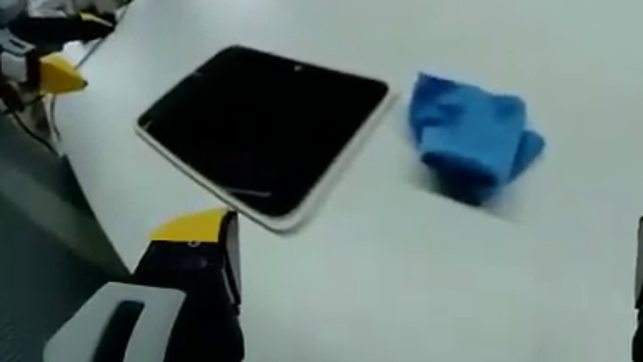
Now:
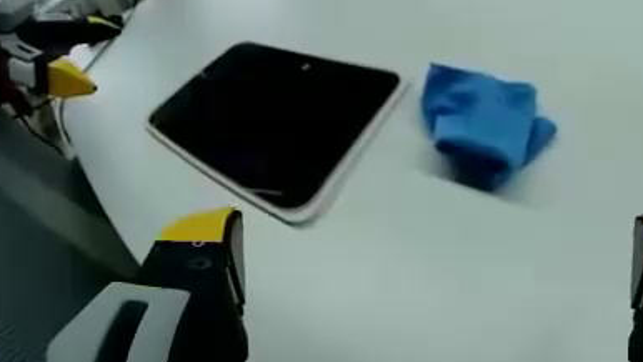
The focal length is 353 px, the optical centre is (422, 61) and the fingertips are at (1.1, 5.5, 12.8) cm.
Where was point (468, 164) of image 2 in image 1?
[455, 177]
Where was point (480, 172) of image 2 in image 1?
[467, 186]
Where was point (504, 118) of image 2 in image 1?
[491, 132]
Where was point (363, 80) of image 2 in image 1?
[352, 88]
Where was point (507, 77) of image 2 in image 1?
[495, 89]
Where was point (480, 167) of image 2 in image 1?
[467, 181]
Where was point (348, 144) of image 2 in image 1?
[336, 151]
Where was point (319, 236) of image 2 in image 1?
[306, 243]
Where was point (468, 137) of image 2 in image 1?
[455, 151]
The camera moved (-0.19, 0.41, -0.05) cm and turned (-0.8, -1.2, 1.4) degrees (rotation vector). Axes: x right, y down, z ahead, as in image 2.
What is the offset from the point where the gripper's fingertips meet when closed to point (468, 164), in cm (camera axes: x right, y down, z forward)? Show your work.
In image 1: (455, 177)
Lens distortion: small
Without the rotation = (455, 177) rotated by (0.8, 1.2, -1.4) degrees = (465, 171)
Shift in y = 171 − 164 = 7 px, too small to triangulate
Estimated depth ≈ 21.3 cm
Right of the camera ≈ 2.9 cm
Down from the camera ≈ 6.4 cm
From the fingertips = (right, down, depth) − fingertips = (2.9, 6.4, 21.3) − (1.1, 5.5, 12.8) = (1.8, 0.9, 8.5) cm
Would closing now pinch that exact spot? no
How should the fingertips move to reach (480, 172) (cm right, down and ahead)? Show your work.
In image 1: (467, 186)
Lens distortion: small
Without the rotation = (467, 186) rotated by (0.8, 1.2, -1.4) degrees = (477, 180)
Shift in y = 180 − 172 = 8 px, too small to triangulate
Estimated depth ≈ 21.2 cm
Right of the camera ≈ 3.6 cm
Down from the camera ≈ 7.0 cm
From the fingertips = (right, down, depth) − fingertips = (3.6, 7.0, 21.2) − (1.1, 5.5, 12.8) = (2.5, 1.5, 8.4) cm
Would closing now pinch that exact spot? no
